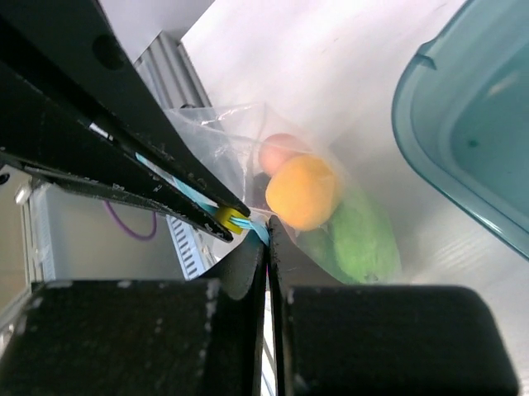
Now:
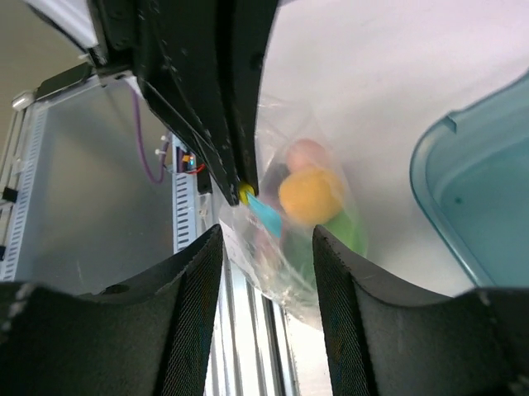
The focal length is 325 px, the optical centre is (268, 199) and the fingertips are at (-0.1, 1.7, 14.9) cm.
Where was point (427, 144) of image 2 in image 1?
[406, 95]
